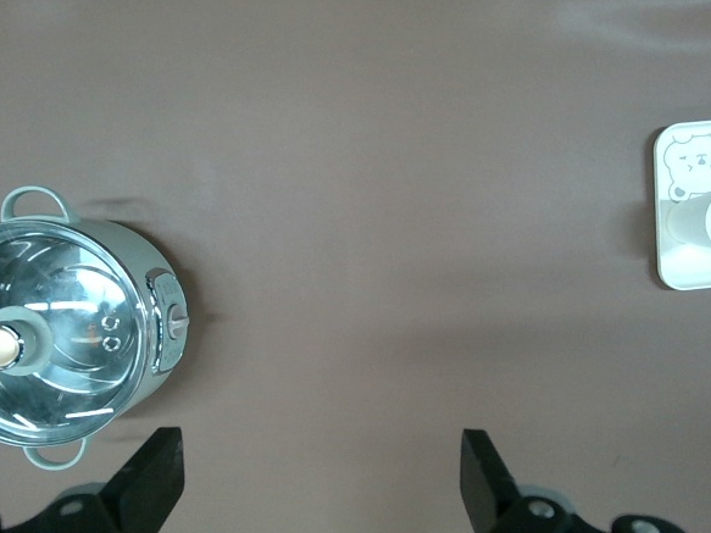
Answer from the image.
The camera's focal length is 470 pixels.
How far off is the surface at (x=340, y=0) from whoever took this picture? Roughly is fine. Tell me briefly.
Maybe 61 centimetres.
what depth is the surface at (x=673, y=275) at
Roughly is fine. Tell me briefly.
That's 64 centimetres.
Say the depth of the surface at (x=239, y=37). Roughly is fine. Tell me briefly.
The depth is 61 centimetres.
